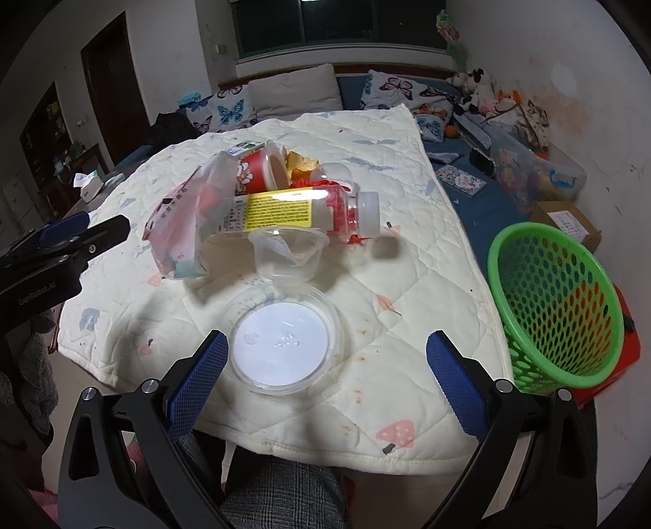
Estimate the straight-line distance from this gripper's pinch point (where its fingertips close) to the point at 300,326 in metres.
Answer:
0.070

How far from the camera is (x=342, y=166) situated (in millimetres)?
369

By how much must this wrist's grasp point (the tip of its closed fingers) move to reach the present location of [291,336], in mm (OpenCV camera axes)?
(-30, 21, 59)

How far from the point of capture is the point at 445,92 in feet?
4.078

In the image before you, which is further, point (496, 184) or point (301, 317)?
point (496, 184)

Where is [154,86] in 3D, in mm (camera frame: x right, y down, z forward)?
(-1556, -1579, 1405)

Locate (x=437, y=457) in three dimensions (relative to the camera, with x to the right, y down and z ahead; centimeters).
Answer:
(7.4, 13.1, 11.9)

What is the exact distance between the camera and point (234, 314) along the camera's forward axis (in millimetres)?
204

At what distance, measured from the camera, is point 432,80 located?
4.325ft

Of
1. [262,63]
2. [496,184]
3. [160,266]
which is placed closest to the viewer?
[160,266]

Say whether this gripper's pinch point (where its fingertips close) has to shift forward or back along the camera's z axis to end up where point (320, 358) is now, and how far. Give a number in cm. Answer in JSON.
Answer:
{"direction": "forward", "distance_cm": 4.4}

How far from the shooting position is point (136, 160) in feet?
4.345

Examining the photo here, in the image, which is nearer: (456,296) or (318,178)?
(456,296)

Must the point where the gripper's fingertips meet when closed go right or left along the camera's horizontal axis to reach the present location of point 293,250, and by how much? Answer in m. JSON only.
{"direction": "left", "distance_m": 0.027}

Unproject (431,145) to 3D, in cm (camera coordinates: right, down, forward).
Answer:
(57.0, -63.9, 118.7)

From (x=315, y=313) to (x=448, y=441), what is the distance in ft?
0.476

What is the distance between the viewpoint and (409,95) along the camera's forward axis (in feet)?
4.122

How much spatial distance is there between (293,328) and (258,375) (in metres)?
0.047

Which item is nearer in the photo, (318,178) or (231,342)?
(231,342)

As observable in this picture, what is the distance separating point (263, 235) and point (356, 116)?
1.670ft

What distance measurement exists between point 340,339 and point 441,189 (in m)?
0.253

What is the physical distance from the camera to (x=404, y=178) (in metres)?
0.336

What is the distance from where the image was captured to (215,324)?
7.84 inches

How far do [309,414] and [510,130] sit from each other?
1.313m

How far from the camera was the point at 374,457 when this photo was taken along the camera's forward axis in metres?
0.125

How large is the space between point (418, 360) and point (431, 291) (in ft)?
0.216

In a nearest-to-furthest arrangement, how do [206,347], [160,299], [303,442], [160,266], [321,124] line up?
[206,347], [303,442], [160,266], [160,299], [321,124]
